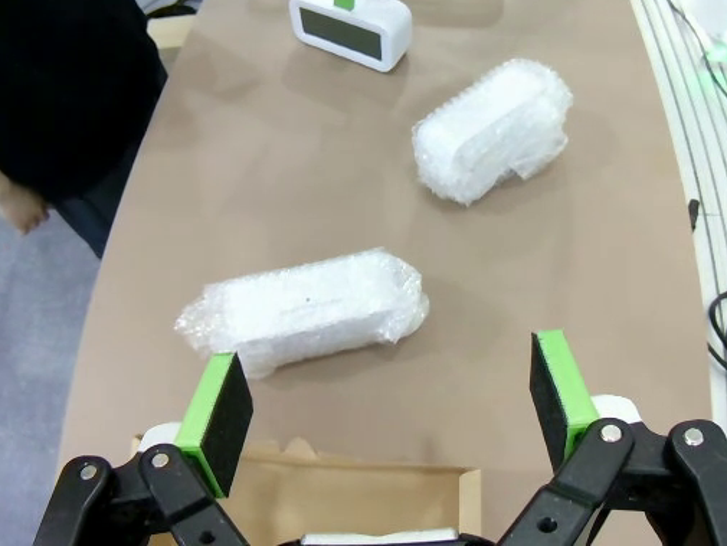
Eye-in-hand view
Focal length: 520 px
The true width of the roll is 7 centimetres.
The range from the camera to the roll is 37 centimetres.
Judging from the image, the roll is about 17 centimetres long.
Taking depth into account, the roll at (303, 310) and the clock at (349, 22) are 32 centimetres apart.
